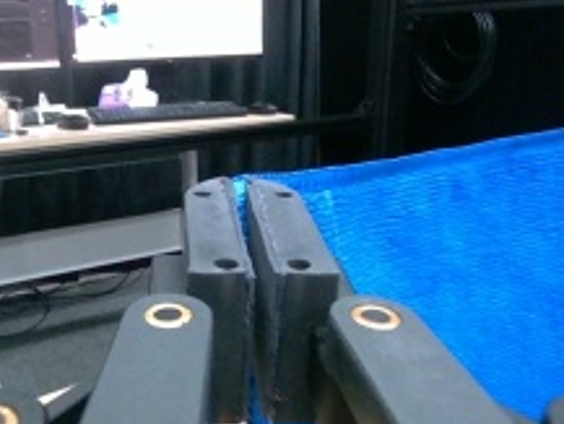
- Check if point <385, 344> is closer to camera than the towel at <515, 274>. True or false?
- true
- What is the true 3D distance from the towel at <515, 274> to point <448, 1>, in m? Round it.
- approximately 1.32 meters
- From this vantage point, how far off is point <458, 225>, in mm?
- approximately 208 millimeters
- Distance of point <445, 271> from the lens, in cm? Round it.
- approximately 21 centimeters
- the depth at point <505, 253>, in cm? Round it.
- approximately 22 centimeters
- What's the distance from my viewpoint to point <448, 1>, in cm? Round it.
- approximately 140 centimeters
